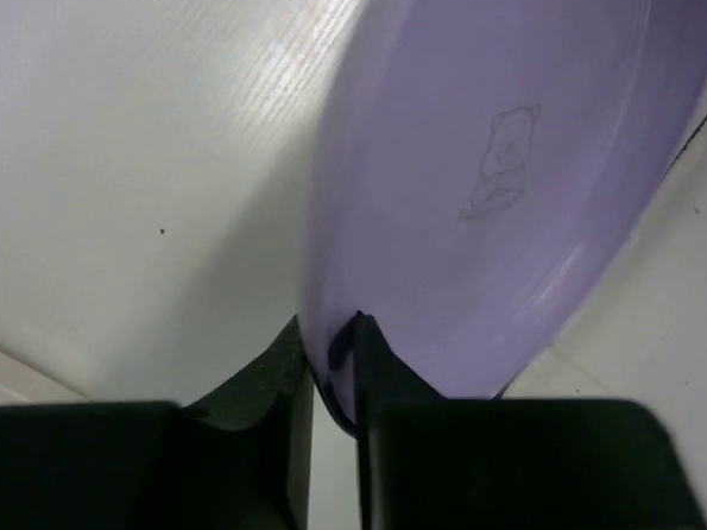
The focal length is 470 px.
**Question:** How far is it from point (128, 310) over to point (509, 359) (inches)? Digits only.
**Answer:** 9.4

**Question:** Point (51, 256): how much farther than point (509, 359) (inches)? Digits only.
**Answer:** 2.3

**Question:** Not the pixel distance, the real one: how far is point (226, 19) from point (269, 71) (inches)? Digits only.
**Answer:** 1.5

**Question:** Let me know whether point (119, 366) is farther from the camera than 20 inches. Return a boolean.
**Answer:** false

